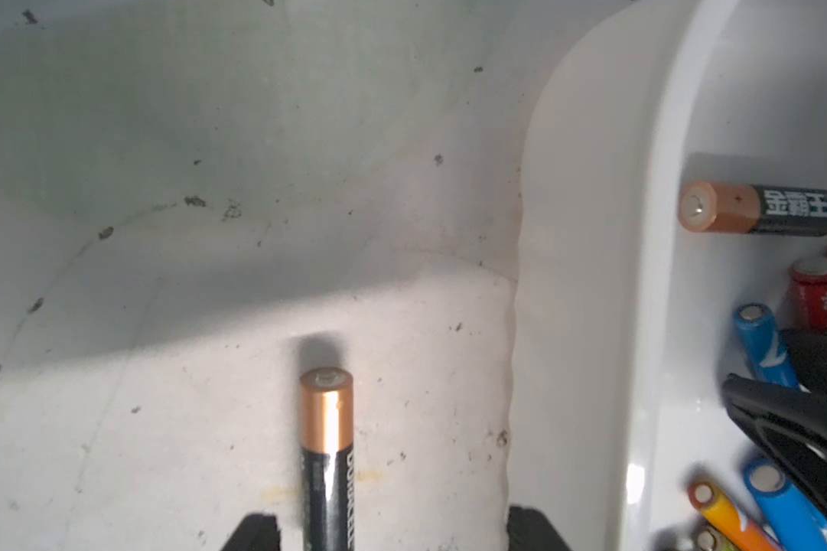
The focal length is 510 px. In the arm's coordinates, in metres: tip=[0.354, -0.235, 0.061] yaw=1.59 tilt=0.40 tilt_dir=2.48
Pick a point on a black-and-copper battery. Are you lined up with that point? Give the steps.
Black-and-copper battery: pixel (328, 480)
Where the gripper would land: (354, 414)
Offset right in the image ≈ -0.007 m
Offset up in the image ≈ -0.016 m
Image right, in the arm's axes = (cos(yaw), sin(yaw)) = (cos(1.59), sin(1.59)) = (-0.019, 1.000)
Image up, in the arm's axes = (-sin(yaw), cos(yaw)) = (-1.000, -0.019)
Move = offset right · image right + offset up · image up = -0.007 · (-0.019, 1.000) + (-0.016) · (-1.000, -0.019) = (0.016, -0.007) m
Goal = tip + move = (0.354, -0.235) + (0.016, -0.007) = (0.370, -0.242) m
Length of the move = √(0.016² + (-0.007)²) = 0.017 m
Lined up (within 0.02 m)? 0.017 < 0.02, so yes
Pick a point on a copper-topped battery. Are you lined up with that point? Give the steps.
Copper-topped battery: pixel (328, 381)
Where the gripper would land: (354, 414)
Offset right in the image ≈ -0.006 m
Offset up in the image ≈ 0.007 m
Image right, in the arm's axes = (cos(yaw), sin(yaw)) = (cos(1.59), sin(1.59)) = (-0.019, 1.000)
Image up, in the arm's axes = (-sin(yaw), cos(yaw)) = (-1.000, -0.019)
Move = offset right · image right + offset up · image up = -0.006 · (-0.019, 1.000) + 0.007 · (-1.000, -0.019) = (-0.007, -0.006) m
Goal = tip + move = (0.354, -0.235) + (-0.007, -0.006) = (0.347, -0.241) m
Length of the move = √((-0.007)² + (-0.006)²) = 0.009 m
Lined up (within 0.02 m)? 0.009 < 0.02, so yes
